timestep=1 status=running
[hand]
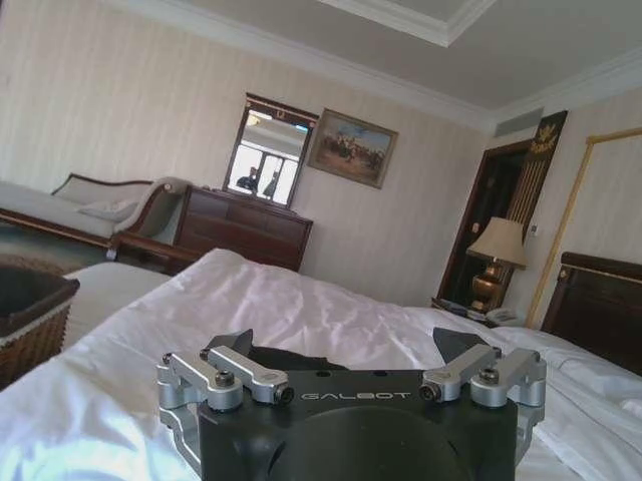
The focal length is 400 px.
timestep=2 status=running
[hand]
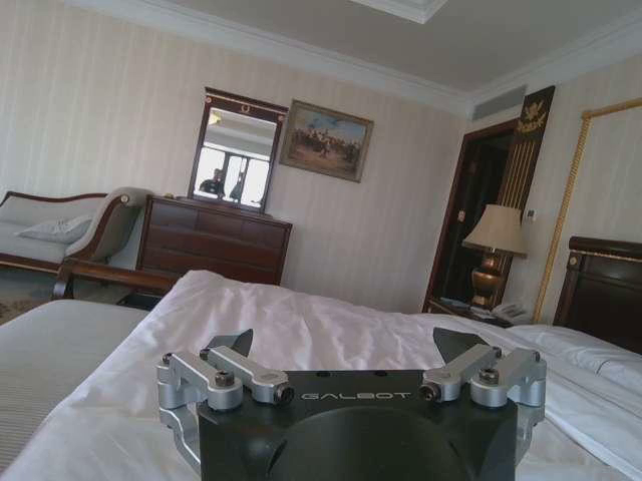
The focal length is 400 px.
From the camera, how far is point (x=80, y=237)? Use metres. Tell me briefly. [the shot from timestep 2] It's roughly 2.82 meters from the lens.
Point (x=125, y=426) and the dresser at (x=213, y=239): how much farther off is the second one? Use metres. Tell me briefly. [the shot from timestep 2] 2.63 meters.
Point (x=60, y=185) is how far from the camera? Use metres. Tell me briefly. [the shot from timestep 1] Approximately 3.79 meters.
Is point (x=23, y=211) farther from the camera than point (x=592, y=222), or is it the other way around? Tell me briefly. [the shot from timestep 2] It's point (x=23, y=211).
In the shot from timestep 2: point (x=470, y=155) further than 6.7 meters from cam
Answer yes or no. no
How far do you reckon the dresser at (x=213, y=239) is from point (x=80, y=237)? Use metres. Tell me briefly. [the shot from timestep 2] Best guess: 0.93 meters.
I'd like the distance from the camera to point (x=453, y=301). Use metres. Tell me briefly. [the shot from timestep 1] 4.12 meters from the camera.
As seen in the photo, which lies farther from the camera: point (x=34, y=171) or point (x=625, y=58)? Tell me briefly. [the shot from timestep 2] Point (x=34, y=171).
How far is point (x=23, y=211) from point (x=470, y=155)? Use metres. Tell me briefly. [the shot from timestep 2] About 3.97 meters, straight-line.
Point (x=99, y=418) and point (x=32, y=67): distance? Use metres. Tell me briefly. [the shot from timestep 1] Approximately 4.39 meters.
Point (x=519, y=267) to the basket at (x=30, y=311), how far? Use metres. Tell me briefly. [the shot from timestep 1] I get 3.05 meters.
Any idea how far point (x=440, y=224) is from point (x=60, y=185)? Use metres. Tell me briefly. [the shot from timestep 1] 3.83 meters or so.
